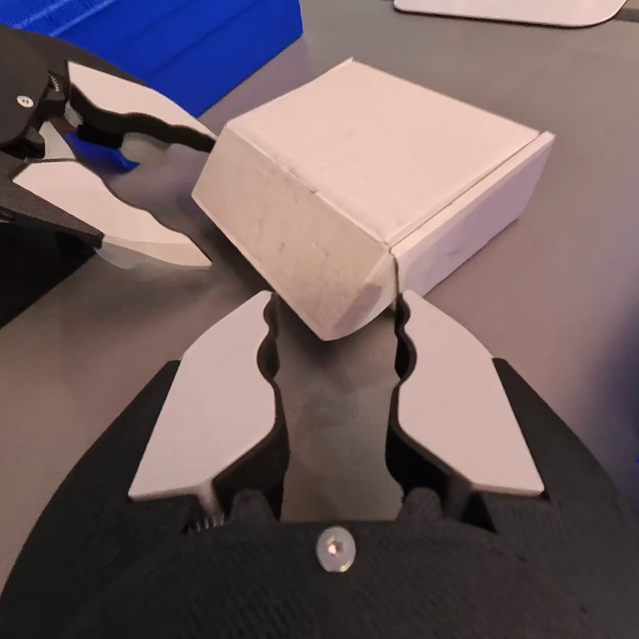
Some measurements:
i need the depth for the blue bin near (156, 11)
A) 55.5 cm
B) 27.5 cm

B

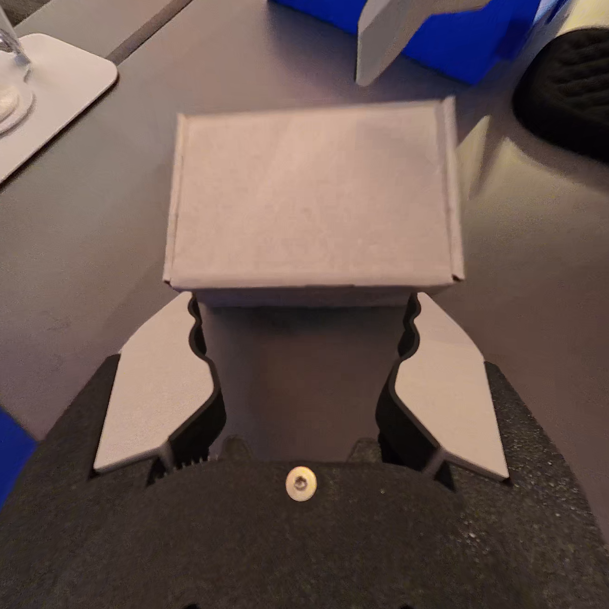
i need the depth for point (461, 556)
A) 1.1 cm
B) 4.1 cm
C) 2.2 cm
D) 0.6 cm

B

